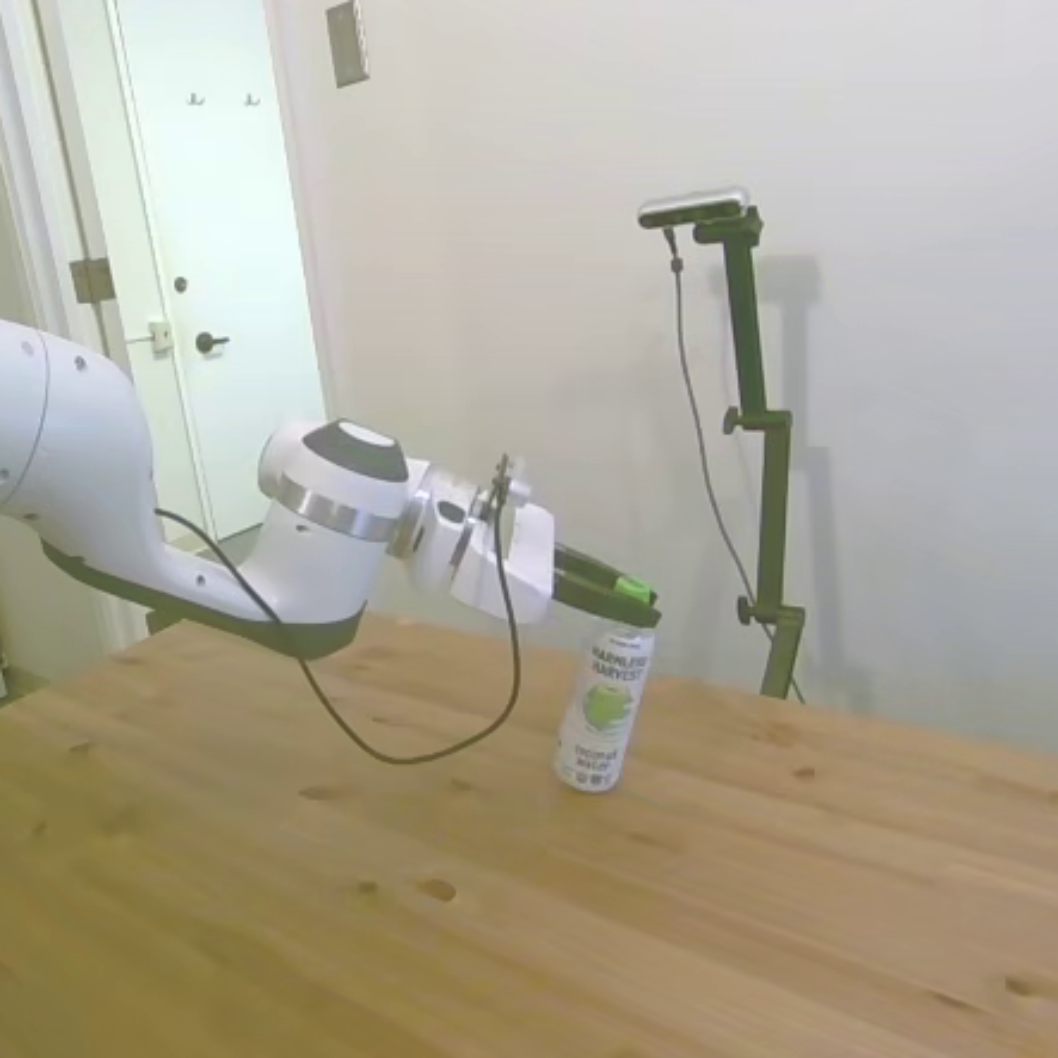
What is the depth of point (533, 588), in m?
0.703
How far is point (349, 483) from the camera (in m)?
0.676
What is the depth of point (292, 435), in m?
0.771
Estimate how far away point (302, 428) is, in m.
0.782
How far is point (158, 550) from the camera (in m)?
0.617
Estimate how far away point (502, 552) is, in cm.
75.0
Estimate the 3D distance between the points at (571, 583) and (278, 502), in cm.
24.9
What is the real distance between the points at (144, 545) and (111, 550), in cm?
2.2
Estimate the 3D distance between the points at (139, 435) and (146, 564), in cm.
9.1
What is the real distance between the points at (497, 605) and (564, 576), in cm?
8.1
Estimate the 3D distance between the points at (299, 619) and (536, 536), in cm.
23.1
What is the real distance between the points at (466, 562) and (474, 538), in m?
0.021
